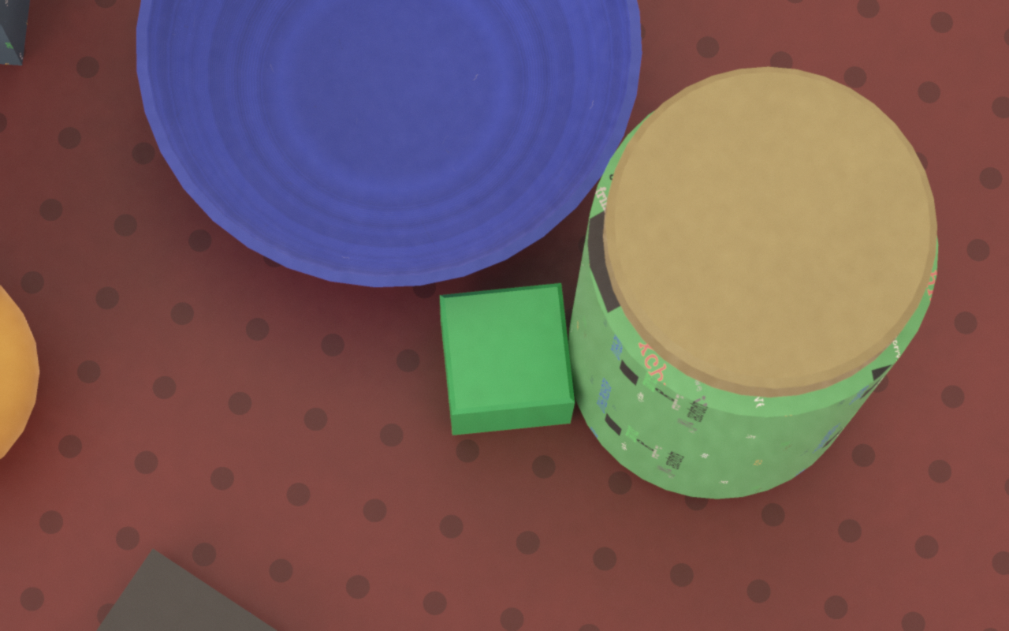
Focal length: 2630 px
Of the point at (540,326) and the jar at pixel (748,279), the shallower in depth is the jar at pixel (748,279).
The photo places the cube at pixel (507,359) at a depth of 731 millimeters.
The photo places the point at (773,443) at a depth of 667 millimeters.
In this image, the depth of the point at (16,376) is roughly 718 millimeters.
